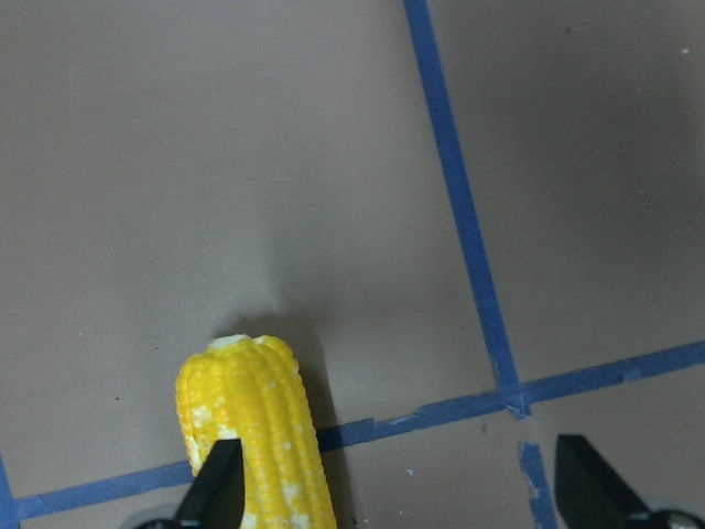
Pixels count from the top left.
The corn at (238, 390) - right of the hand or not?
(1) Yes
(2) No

2

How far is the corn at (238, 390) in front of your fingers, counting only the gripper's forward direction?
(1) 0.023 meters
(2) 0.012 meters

1

